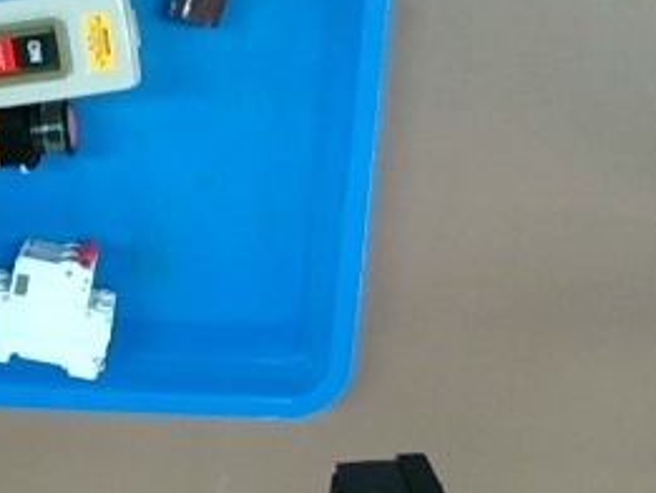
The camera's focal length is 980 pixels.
Where in the image do you see the white block-shaped breaker, and how far from the camera (in centimeters)? (Use "can't see it" if it's out of view.)
(49, 315), 55.2cm
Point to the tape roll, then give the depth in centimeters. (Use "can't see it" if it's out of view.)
can't see it
What's the depth to the spot at (360, 386)?
64.2cm
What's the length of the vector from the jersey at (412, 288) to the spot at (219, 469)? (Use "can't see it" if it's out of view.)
can't see it
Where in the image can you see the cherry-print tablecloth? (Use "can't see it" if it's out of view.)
can't see it
